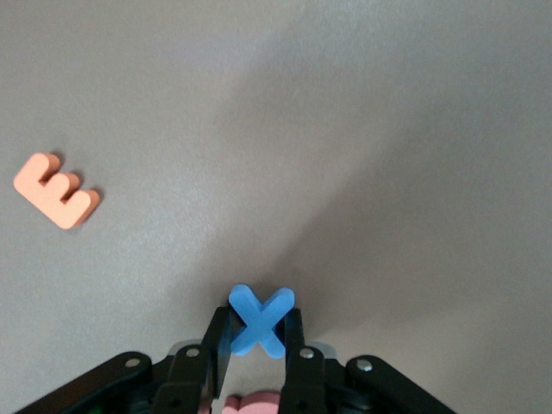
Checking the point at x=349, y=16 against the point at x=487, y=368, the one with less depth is the point at x=349, y=16.
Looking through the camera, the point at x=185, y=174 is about 15 cm away.
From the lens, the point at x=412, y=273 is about 15 cm away.
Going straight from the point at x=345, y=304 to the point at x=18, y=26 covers 19 cm.
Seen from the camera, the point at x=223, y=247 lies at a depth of 15 cm.
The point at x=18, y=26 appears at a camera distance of 14 cm.
